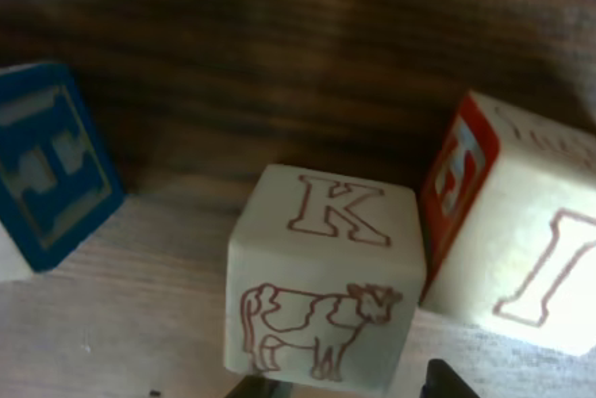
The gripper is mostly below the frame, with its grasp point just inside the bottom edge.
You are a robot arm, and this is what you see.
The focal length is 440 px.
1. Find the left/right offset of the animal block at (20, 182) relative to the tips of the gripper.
Left by 2.0 inches
